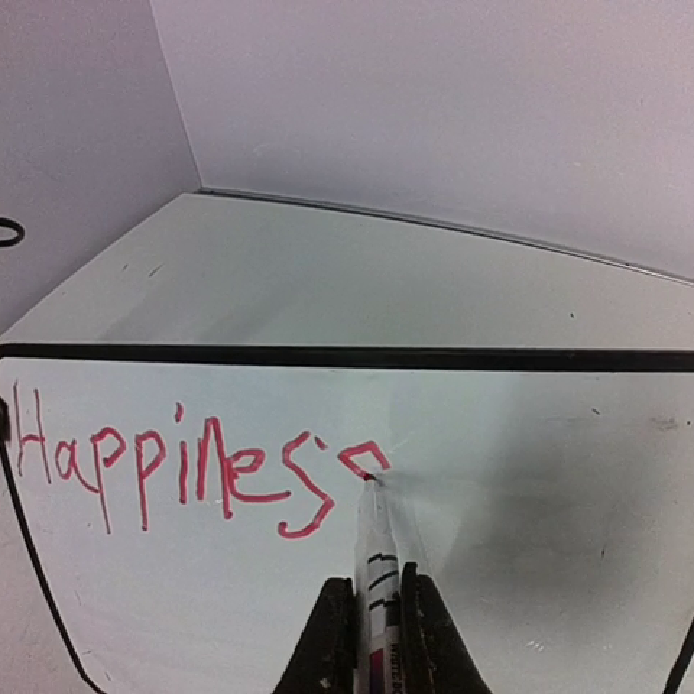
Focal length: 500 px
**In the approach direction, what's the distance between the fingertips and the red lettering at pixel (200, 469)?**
6.3 cm along the approach axis.

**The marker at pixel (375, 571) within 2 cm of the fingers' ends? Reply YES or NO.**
YES

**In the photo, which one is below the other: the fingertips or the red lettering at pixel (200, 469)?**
In the photo, the fingertips are below the red lettering at pixel (200, 469).

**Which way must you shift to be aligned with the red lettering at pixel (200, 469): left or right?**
left

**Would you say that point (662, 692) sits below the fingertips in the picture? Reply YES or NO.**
YES.

